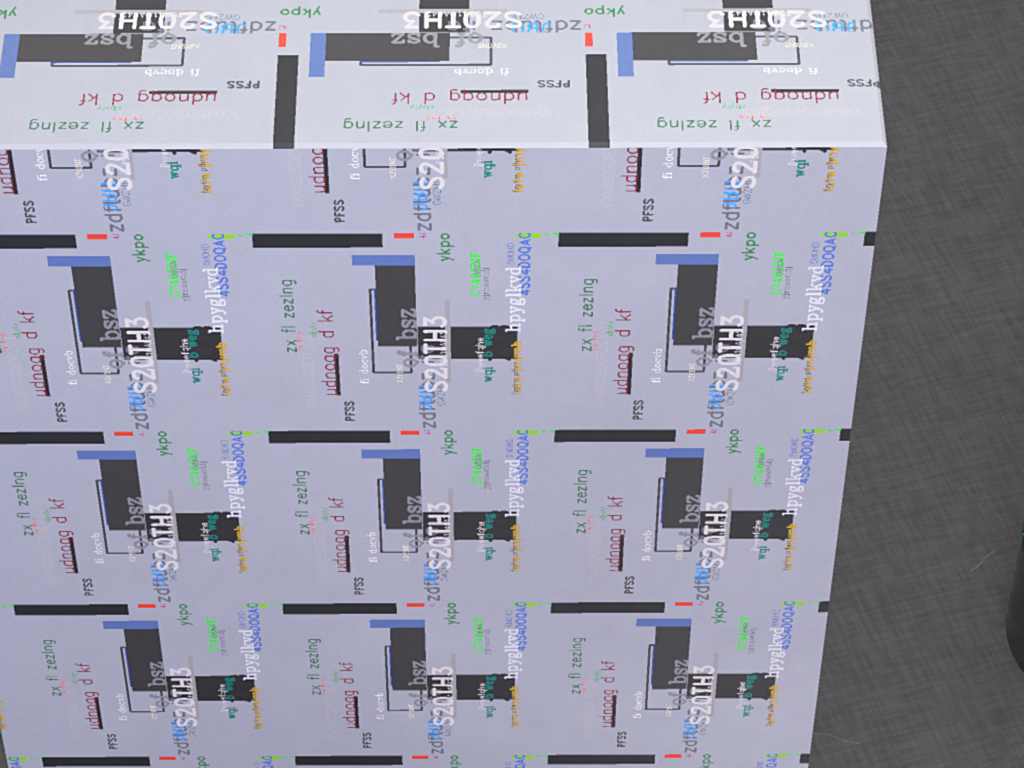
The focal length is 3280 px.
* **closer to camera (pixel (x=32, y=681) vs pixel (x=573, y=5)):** Pixel (x=573, y=5)
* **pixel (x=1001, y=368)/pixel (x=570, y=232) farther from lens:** Pixel (x=1001, y=368)
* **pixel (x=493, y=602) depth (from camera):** 0.759 m
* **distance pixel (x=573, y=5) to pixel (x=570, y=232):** 0.047 m
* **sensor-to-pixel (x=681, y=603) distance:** 0.760 m
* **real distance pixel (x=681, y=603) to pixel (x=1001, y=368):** 0.271 m
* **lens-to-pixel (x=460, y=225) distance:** 0.663 m
